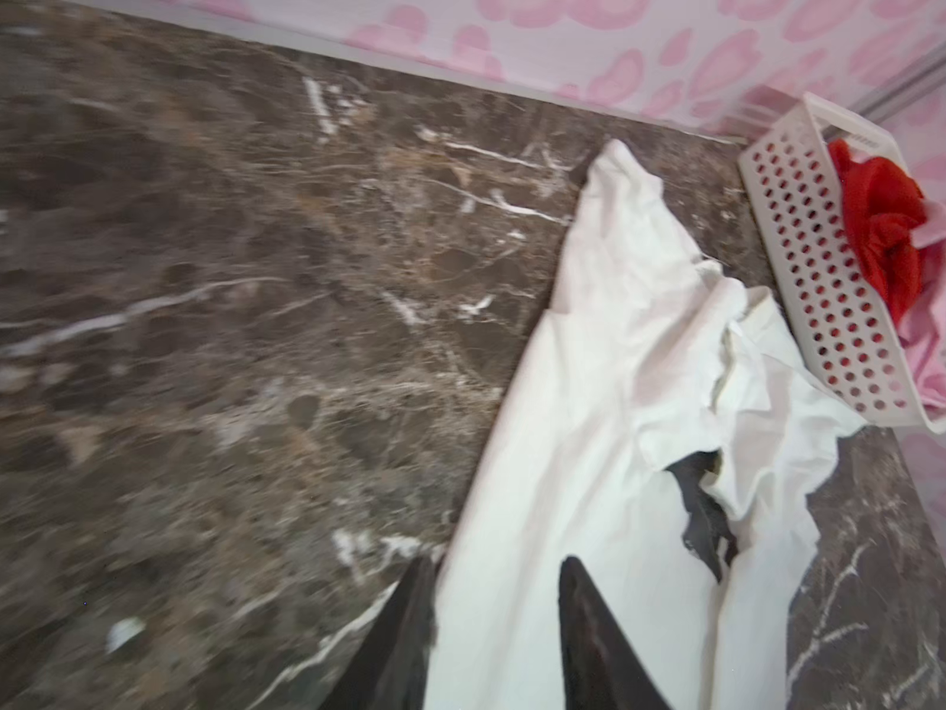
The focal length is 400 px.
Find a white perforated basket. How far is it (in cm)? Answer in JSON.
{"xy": [838, 314], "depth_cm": 41.1}
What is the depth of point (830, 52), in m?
0.436
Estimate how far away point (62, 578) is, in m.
0.154
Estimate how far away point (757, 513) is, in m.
0.315
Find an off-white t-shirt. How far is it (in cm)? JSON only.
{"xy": [661, 368], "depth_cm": 32.1}
